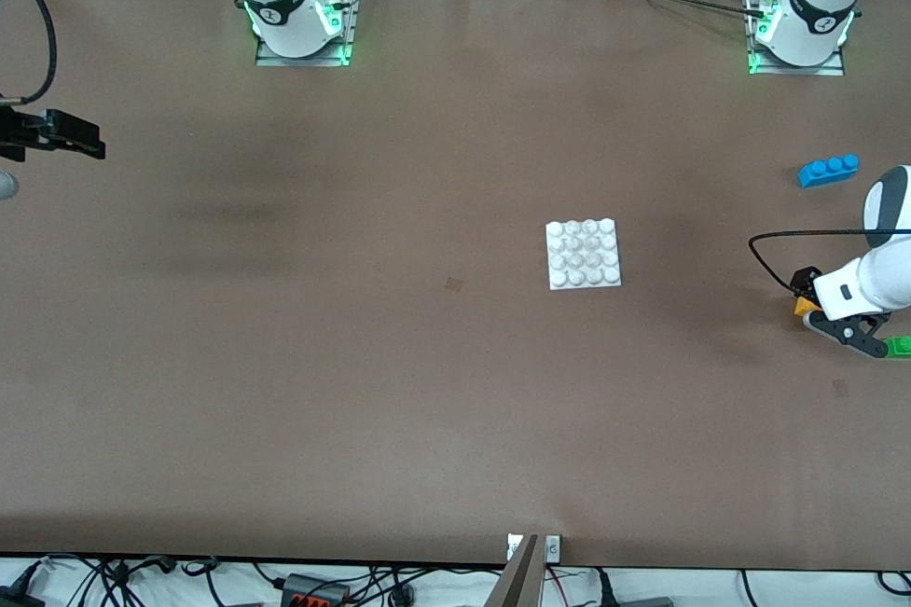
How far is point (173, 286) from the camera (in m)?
1.107
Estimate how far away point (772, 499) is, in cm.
98.7
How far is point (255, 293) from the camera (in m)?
1.105
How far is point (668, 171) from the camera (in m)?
1.186
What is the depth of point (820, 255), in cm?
112.4
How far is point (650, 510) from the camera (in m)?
0.987
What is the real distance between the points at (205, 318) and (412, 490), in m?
0.486
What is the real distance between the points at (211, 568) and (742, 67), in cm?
132.6
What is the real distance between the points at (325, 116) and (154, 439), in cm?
66.5
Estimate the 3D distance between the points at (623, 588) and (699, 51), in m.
1.028
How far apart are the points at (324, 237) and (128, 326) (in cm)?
37.1
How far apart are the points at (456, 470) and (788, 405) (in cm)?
57.0
